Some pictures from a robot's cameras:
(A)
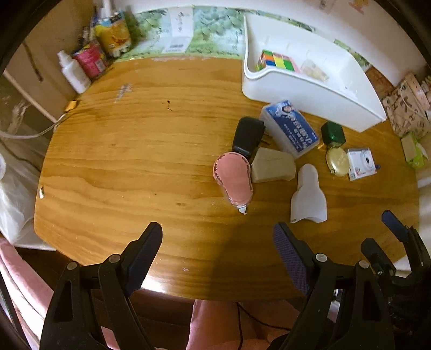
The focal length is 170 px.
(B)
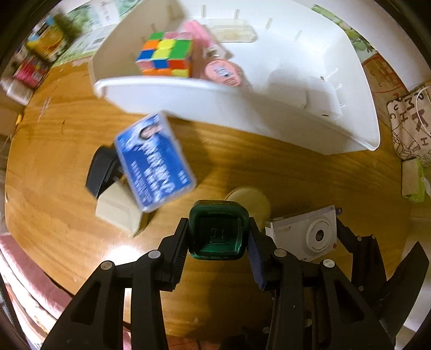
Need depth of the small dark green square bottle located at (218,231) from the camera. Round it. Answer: 10 cm
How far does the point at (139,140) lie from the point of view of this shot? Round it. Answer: 14 cm
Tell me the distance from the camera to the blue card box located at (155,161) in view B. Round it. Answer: 14 cm
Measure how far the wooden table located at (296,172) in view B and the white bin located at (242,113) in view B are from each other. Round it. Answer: 11 cm
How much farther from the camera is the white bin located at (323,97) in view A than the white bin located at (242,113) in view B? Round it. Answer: 6 cm
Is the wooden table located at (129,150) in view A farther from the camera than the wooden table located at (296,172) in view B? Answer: yes
